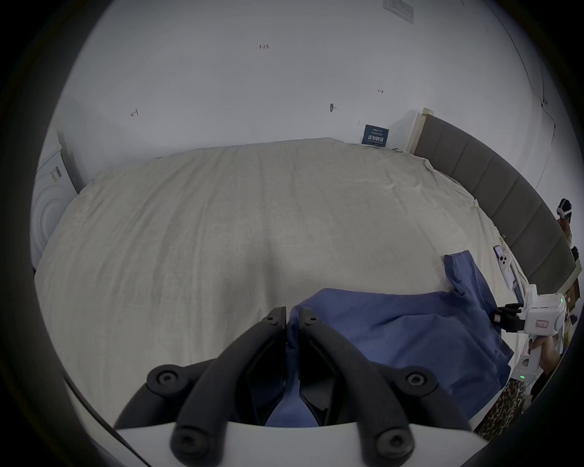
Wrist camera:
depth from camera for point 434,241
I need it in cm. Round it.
Approx. 34 cm
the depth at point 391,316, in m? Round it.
Approx. 0.19 m
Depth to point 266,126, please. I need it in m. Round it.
Approx. 0.71 m
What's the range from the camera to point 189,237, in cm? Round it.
Approx. 30 cm
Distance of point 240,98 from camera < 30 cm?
No
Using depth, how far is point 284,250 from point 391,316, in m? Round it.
Approx. 0.20 m
